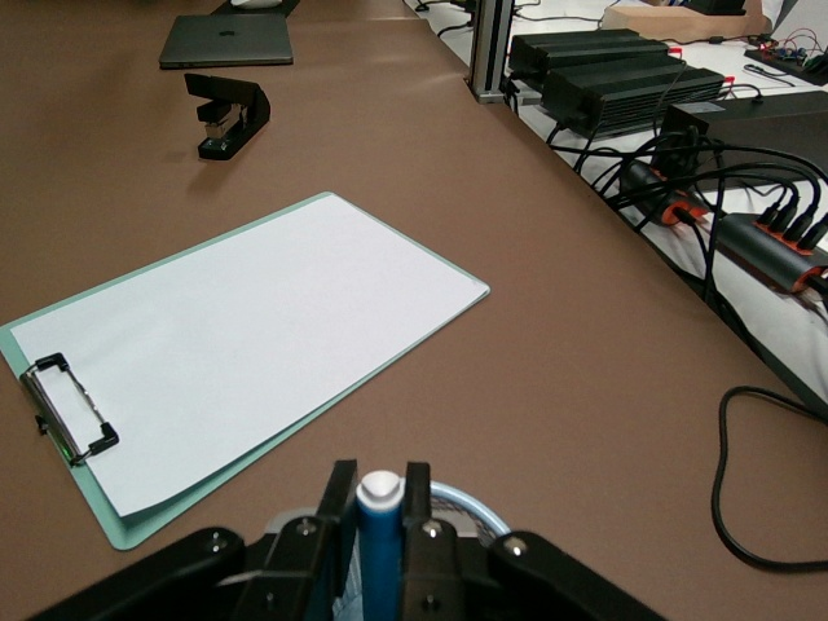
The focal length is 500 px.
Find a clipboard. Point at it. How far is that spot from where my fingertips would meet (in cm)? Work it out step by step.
Where the fingertips would meet: at (384, 495), depth ≈ 16.4 cm
Clipboard: at (320, 236), depth ≈ 46.5 cm
Forward = object depth - fingertip depth = 46.5 - 16.4 = 30.1 cm
Right of the fingertips ≈ -7.9 cm
Down from the fingertips ≈ -13.1 cm
Total distance = √(forward² + right² + down²) = √(30.1² + (-7.9)² + (-13.1)²) = 33.8 cm
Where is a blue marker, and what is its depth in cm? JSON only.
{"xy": [381, 490], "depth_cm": 14.2}
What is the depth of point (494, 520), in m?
0.17
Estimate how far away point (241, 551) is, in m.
0.11
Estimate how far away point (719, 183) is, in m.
0.46
